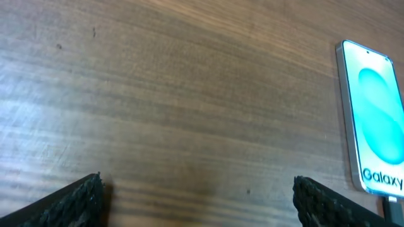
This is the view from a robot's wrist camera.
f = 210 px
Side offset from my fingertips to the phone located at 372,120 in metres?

right 0.152 metres

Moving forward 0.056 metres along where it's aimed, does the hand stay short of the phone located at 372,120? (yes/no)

yes

